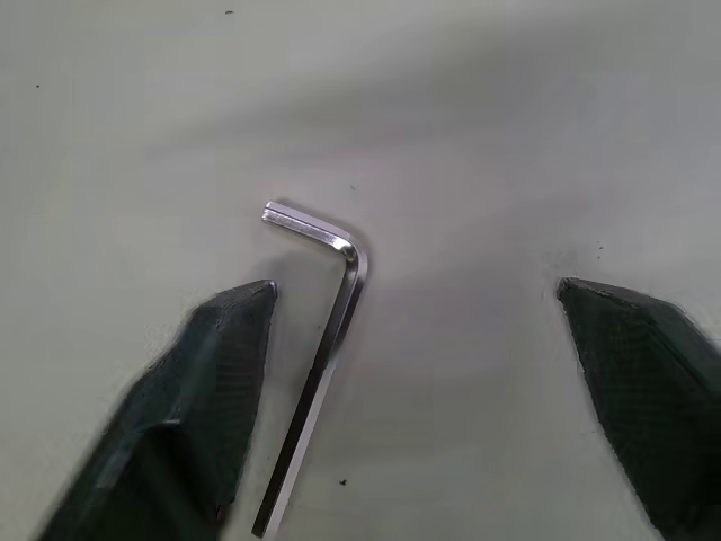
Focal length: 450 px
How far from the camera would you say pixel 714,381 is? In cm, please. Number only. 6.0
depth of the loose hex key located at 321,361
In cm, please. Number only. 10.6
Which is the more faraway one, pixel 459,228 or pixel 647,358? pixel 459,228
how far away is pixel 331,494 from the camera in this shot
In cm, please. Number only. 10.1
